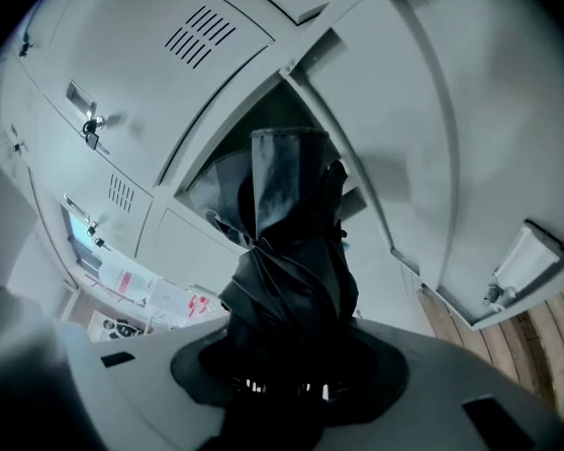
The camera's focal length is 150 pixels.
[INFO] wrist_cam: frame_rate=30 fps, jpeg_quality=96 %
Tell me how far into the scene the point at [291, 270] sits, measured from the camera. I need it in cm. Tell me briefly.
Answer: The point at [291, 270] sits about 8.7 centimeters away.
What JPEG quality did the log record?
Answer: 96 %
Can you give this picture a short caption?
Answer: Dark bundle before open locker
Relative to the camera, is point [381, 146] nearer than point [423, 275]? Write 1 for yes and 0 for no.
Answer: 1
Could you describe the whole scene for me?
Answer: A tilted wide-angle view shows a bank of pale metal lockers, some with padlocks, and one with its door standing open. A dark, folded, fabric-like item is in front of the open compartment, just beyond the gripper. Wooden planks are visible on the right, and papers with red markings on the left.
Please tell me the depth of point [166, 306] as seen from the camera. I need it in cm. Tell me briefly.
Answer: I'd say 107.6 centimeters.
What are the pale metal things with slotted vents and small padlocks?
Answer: Lockers
